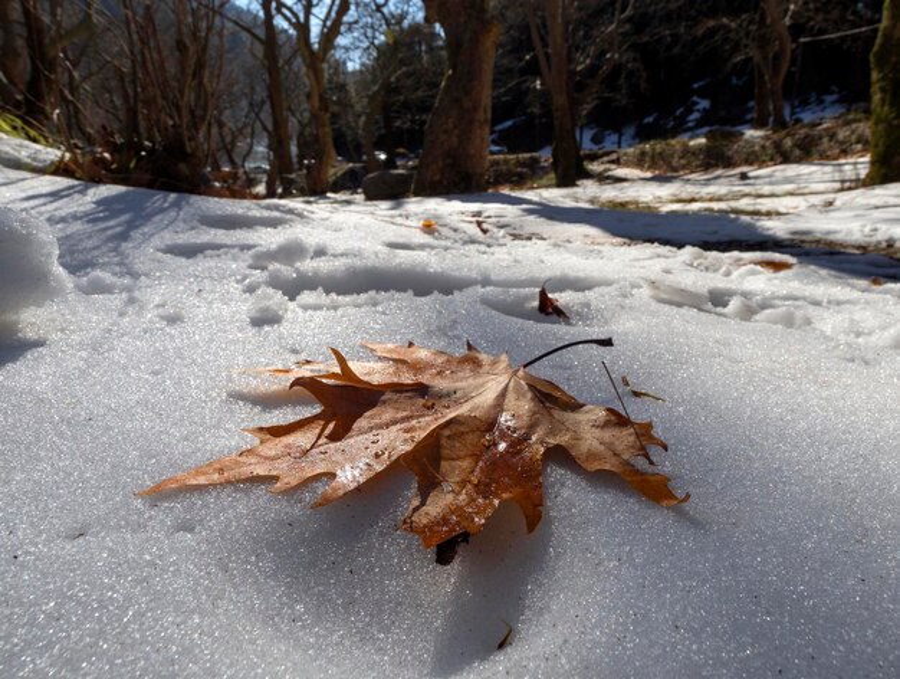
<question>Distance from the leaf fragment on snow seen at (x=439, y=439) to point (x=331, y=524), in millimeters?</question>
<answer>44 mm</answer>
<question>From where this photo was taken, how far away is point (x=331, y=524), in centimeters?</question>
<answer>20.4 cm.</answer>
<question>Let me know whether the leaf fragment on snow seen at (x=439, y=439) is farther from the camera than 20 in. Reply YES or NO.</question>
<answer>NO</answer>
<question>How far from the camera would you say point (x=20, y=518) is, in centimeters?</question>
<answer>I'd estimate 20.0 cm.</answer>
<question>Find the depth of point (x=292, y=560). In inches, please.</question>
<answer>I'd estimate 7.6 in.</answer>
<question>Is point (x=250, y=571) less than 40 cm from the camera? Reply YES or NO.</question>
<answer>YES</answer>
